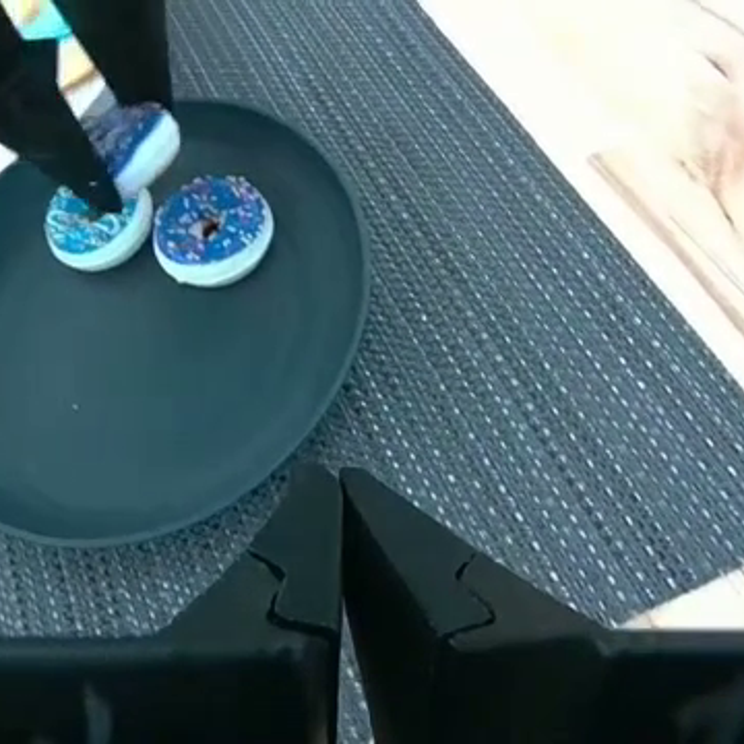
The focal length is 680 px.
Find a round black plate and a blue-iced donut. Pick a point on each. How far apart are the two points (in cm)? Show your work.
Round black plate: pixel (120, 391), depth: about 27.0 cm
Blue-iced donut: pixel (213, 228), depth: about 27.7 cm
Gap in the image plane: about 7.6 cm
Depth gap = 27.7 - 27.0 = 0.7 cm
Total distance = sqrt(gap in the image plane^2 + depth gap^2) = sqrt(7.6^2 + 0.7^2) = 7.6 cm
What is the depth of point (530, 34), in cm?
29.8
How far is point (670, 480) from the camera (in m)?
0.215
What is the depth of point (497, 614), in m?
0.061
